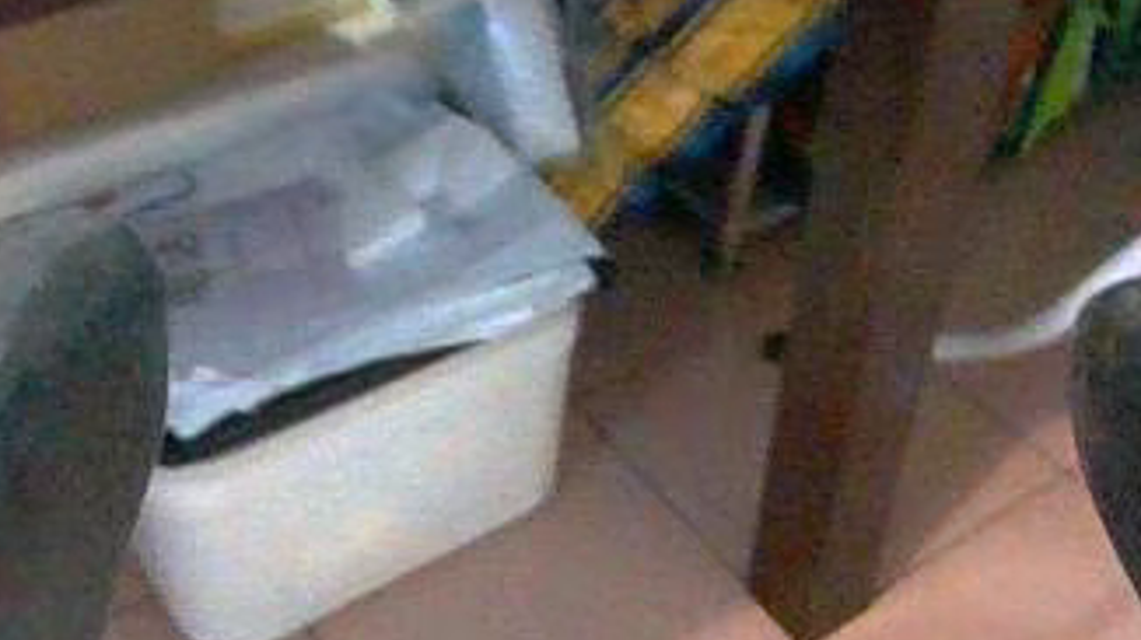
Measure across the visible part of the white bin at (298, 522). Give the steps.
Actual span: about 28.5 cm
Edges: (152, 581), (562, 418)
Span in pixels = sqrt((562 - 152)^2 + (581 - 418)^2) = 441 px
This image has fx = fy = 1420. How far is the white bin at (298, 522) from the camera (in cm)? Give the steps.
Distance = focal length * actual span / span in pixels = 1420 * 28.5 / 441 = 91.8 cm
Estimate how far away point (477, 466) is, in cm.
94.6
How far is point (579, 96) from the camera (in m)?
1.021
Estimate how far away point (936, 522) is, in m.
1.025
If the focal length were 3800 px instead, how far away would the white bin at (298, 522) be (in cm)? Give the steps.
Distance = focal length * actual span / span in pixels = 3800 * 28.5 / 441 = 245.6 cm
